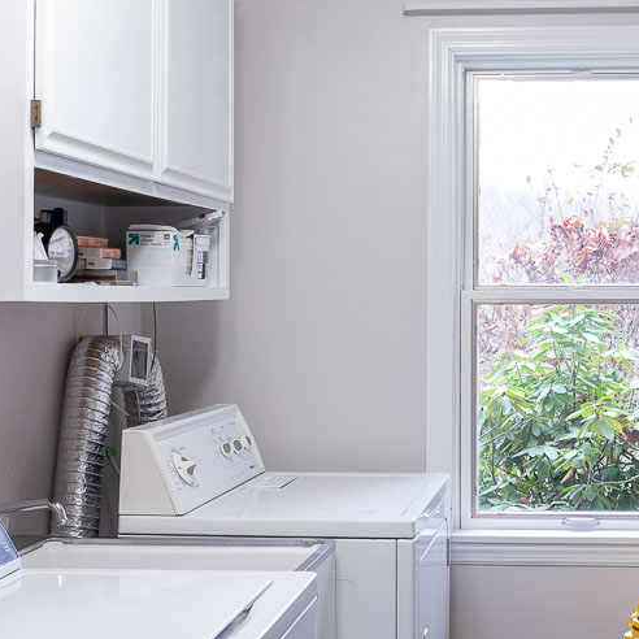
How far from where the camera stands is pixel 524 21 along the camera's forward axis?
3230 mm

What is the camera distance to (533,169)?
335 centimetres

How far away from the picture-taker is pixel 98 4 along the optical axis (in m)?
2.07

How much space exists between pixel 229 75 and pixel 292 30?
47 centimetres

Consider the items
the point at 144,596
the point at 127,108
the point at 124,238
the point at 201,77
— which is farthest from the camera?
the point at 124,238

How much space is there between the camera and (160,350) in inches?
133

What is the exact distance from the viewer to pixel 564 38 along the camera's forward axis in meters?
3.21

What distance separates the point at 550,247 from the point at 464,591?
1.05 m

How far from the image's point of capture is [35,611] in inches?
64.4

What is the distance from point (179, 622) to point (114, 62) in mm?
1108

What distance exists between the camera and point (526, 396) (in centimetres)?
335

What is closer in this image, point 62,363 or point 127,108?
point 127,108

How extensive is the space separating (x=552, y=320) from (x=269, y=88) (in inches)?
43.0

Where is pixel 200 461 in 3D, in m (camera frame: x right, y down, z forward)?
(-0.28, 0.34, 2.69)

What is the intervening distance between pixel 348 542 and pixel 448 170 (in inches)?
51.4

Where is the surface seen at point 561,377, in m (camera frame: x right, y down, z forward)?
(0.73, 0.17, 3.34)

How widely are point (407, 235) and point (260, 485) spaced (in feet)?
2.87

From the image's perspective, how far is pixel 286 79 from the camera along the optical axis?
3.31 meters

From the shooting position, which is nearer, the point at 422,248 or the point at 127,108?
the point at 127,108

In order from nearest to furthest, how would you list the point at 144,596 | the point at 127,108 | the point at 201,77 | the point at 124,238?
1. the point at 144,596
2. the point at 127,108
3. the point at 201,77
4. the point at 124,238

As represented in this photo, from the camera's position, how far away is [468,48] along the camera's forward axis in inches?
128

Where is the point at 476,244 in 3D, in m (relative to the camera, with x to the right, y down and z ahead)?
(0.47, -0.23, 3.36)

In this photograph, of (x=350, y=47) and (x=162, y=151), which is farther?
(x=350, y=47)
